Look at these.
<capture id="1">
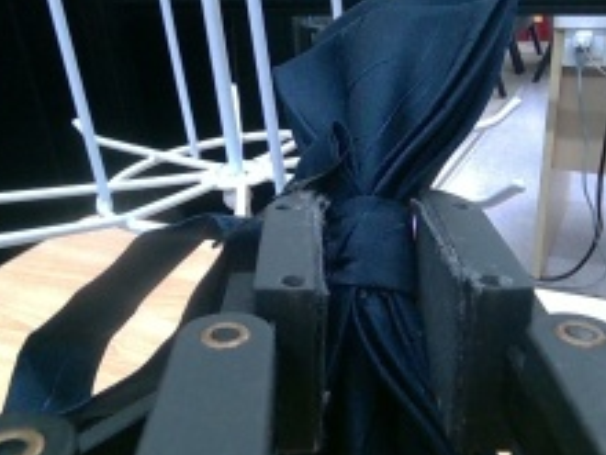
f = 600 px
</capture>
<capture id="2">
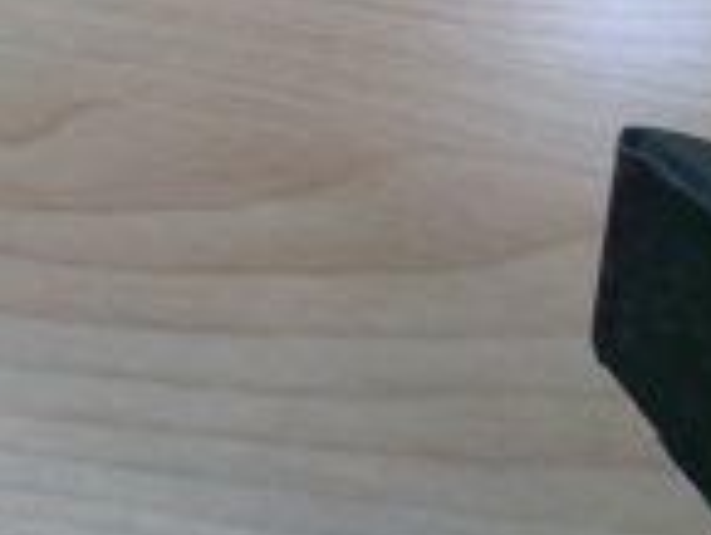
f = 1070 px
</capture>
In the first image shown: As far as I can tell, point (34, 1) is 130 cm from the camera.
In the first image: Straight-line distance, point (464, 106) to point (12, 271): 58 cm.
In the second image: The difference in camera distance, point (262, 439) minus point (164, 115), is -3 cm.
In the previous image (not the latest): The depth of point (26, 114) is 133 cm.
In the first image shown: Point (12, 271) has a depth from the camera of 59 cm.
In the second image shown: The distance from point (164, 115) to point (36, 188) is 3 cm.
